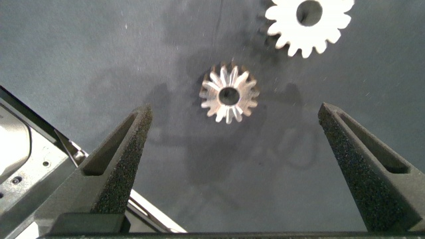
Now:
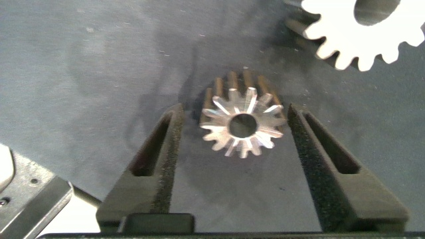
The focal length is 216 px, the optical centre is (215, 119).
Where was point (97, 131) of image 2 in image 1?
[118, 105]
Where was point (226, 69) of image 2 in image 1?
[219, 60]
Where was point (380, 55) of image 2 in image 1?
[314, 47]
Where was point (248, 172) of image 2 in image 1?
[234, 147]
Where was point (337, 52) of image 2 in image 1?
[288, 43]
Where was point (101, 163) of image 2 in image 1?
hidden
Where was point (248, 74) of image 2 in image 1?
[234, 64]
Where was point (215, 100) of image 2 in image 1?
[211, 76]
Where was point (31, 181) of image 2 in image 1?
[43, 164]
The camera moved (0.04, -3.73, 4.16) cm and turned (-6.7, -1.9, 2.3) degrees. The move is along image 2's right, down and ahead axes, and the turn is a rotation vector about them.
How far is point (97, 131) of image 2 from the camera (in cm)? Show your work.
Match in image 1: (118, 105)
Lens distortion: small
With the camera's turn undone = (118, 105) rotated by (6.7, 1.9, -2.3) degrees = (124, 84)
Parallax in y = 84 - 131 = -47 px
Pixels from centre = 84 - 119 = -35 px
Depth = (focal length * move down - pixels from centre * move ahead) / parallax = (216 * (-3.73) - (-35) * 4.16) / (-47) = (-805.68 - (-145.6)) / (-47) = -660.08 / (-47) = 14.0 cm
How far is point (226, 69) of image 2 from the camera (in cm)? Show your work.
Match in image 1: (219, 60)
Lens distortion: small
With the camera's turn undone = (219, 60) rotated by (6.7, 1.9, -2.3) degrees = (223, 31)
Parallax in y = 31 - 69 = -38 px
Pixels from centre = 31 - 119 = -88 px
Depth = (focal length * move down - pixels from centre * move ahead) / parallax = (216 * (-3.73) - (-88) * 4.16) / (-38) = (-805.68 - (-366.08)) / (-38) = -439.6 / (-38) = 11.6 cm
